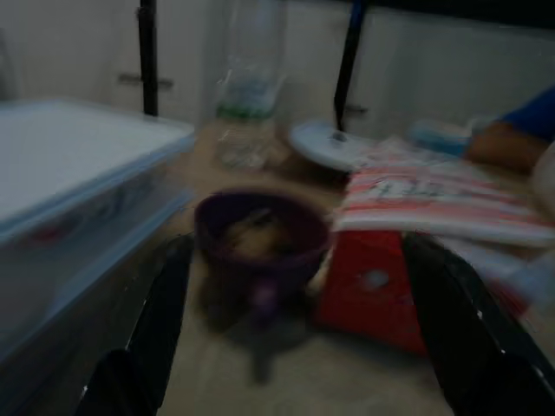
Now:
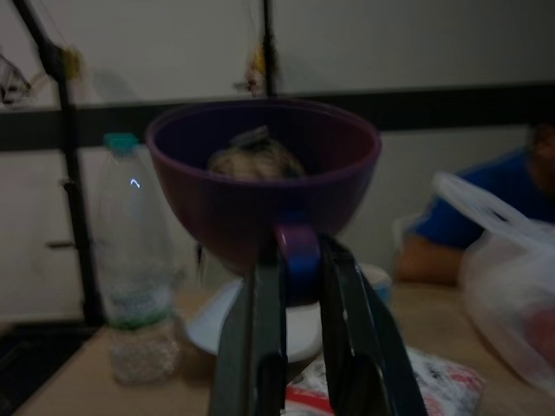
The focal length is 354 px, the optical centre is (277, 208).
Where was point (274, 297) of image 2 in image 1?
on the gripper
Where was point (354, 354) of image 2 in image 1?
on the gripper
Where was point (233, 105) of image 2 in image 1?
moved
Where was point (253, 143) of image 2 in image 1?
moved
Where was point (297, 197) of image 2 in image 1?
moved
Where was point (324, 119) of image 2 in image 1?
moved
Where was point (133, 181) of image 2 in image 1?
out of view
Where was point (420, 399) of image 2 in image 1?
on the gripper
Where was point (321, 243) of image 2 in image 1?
on the gripper
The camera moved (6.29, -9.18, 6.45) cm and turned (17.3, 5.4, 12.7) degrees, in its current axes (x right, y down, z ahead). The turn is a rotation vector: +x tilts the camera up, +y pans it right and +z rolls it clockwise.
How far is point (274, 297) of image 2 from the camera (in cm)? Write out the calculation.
Same point in image 1: it moves with the camera, so can't triangulate
Depth ≈ 7.6 cm
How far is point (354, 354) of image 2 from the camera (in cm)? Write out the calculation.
Same point in image 1: it moves with the camera, so can't triangulate
Depth ≈ 6.6 cm
